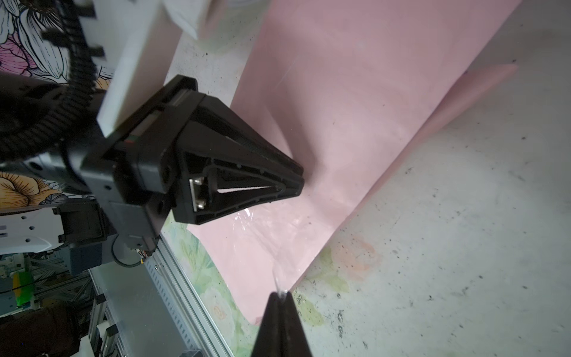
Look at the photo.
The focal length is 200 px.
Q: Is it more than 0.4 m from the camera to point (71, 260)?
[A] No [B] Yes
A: [B] Yes
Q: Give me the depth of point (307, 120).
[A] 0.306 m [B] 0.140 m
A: [B] 0.140 m
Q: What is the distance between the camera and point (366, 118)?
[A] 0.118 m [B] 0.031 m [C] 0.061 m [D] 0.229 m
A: [A] 0.118 m
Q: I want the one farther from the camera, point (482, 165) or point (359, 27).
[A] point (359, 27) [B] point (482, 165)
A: [B] point (482, 165)
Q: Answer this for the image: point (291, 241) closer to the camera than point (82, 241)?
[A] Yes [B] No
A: [A] Yes
